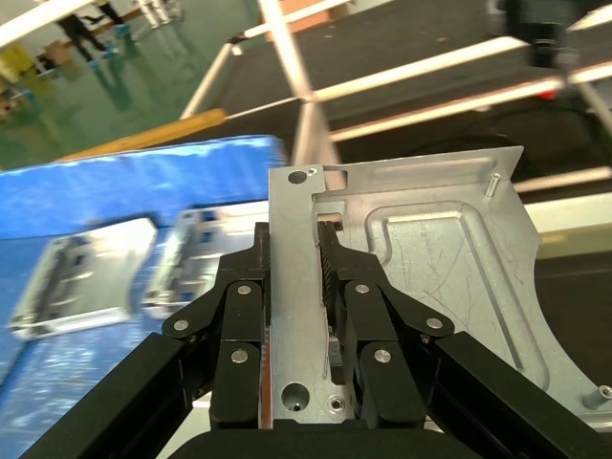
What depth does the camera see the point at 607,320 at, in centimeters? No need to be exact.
Around 45 cm
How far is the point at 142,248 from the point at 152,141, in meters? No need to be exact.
Around 0.31 m
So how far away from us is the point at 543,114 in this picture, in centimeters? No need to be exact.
Around 134 cm
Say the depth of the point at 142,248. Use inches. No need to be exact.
Around 16 in
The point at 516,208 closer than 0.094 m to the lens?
No
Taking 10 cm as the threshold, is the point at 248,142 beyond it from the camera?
Yes
